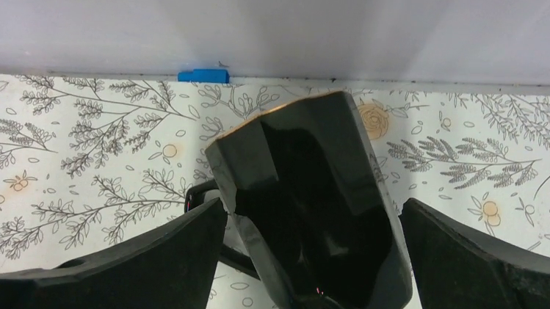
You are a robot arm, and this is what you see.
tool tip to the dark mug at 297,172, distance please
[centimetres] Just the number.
3.0
